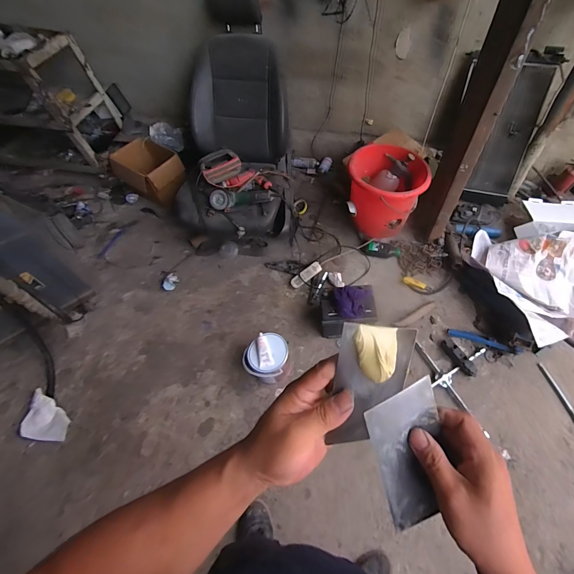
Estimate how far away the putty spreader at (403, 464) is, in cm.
31.6
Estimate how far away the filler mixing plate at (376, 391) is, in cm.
29.0
